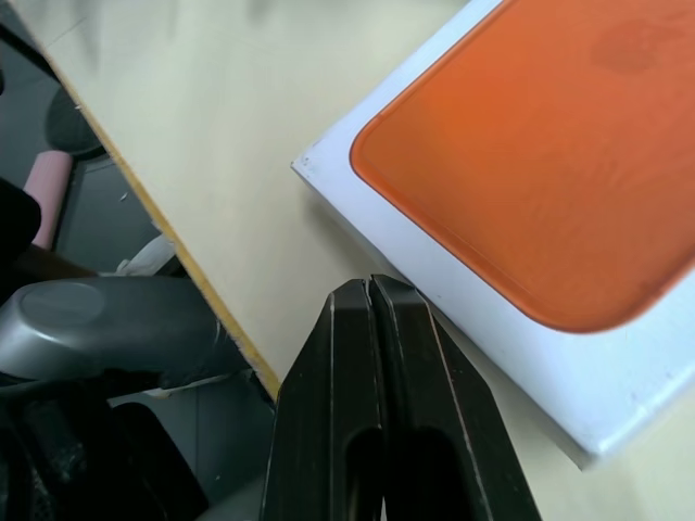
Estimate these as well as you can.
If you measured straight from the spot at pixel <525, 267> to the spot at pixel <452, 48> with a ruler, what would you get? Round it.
7 centimetres.
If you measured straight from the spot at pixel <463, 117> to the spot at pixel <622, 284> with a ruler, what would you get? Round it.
5 centimetres.
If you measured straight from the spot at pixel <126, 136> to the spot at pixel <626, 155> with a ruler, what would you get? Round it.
20 centimetres.
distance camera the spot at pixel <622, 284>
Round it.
8 centimetres.
